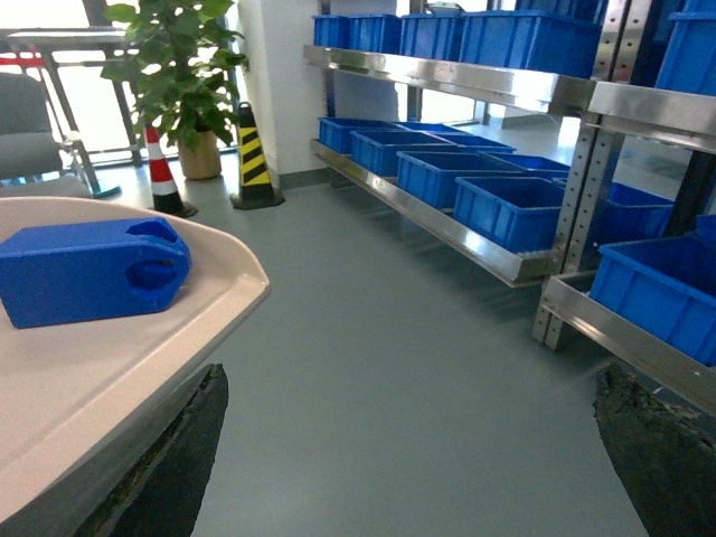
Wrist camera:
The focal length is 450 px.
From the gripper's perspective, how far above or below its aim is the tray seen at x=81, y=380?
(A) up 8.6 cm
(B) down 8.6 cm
B

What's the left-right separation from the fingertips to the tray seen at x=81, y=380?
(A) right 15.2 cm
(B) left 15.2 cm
B

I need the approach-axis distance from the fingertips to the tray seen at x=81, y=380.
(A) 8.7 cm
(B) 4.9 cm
A

